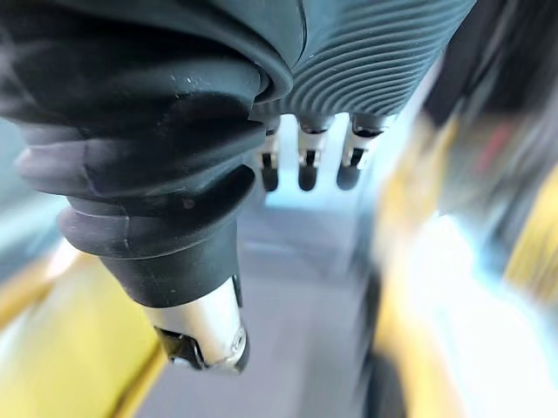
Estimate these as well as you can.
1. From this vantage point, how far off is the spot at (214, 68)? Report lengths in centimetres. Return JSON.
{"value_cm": 4.9}
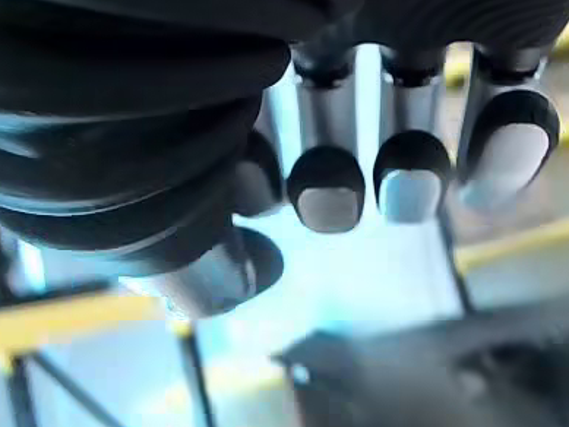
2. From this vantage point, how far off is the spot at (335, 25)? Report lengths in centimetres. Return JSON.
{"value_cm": 8.4}
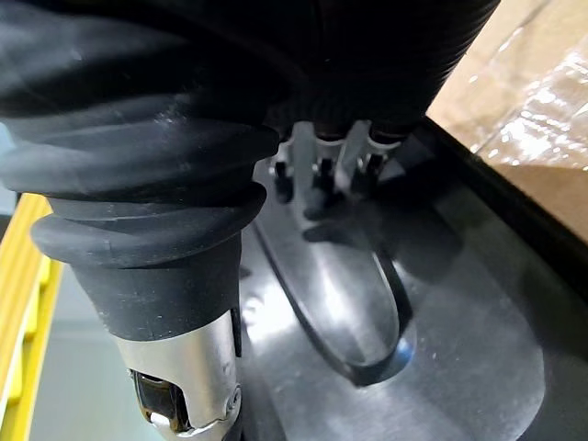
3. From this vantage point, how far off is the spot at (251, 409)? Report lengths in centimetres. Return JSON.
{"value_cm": 10.7}
